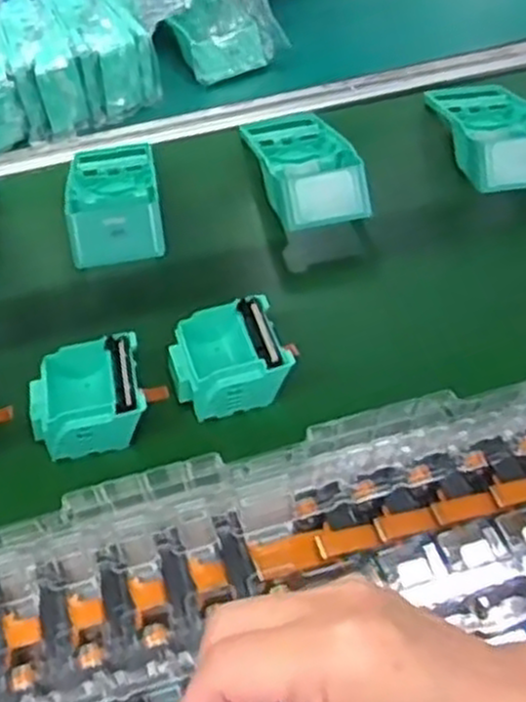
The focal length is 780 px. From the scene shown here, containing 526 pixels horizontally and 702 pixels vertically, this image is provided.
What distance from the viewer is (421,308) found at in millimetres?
655

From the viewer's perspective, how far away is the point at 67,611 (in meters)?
0.414

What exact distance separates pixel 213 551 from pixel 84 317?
285mm

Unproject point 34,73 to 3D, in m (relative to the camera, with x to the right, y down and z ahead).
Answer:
(-0.232, -0.283, 0.750)

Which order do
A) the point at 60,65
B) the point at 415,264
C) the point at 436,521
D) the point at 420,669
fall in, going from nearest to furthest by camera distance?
the point at 420,669 < the point at 436,521 < the point at 415,264 < the point at 60,65

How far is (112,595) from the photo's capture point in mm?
412

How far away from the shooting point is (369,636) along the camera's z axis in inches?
9.95

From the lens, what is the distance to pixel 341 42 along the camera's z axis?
3.690ft

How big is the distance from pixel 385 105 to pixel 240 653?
2.292ft

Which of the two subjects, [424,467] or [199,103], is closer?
[424,467]

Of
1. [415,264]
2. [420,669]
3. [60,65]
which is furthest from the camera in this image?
[60,65]

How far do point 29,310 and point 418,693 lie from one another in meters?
0.500

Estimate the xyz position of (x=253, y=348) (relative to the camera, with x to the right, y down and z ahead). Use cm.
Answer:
(-0.8, -0.4, 57.7)

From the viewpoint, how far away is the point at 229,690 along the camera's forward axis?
0.856 feet

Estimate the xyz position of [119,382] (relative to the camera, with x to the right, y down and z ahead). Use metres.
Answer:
(-0.102, 0.020, 0.547)

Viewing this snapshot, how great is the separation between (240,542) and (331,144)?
1.461 feet

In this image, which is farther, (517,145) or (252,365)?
(517,145)

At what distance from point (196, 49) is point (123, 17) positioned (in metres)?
0.090

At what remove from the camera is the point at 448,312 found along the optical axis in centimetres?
65.1

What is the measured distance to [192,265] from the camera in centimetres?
70.5

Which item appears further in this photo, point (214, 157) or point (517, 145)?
point (214, 157)

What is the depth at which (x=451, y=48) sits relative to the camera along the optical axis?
1051 millimetres

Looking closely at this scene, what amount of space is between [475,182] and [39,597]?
1.715 ft
